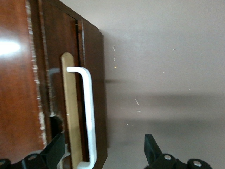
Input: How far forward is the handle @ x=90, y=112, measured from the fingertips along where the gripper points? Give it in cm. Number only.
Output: 3.3
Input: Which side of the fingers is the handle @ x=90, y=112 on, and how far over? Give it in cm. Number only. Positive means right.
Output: -2.3
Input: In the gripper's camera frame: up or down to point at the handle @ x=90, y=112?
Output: up
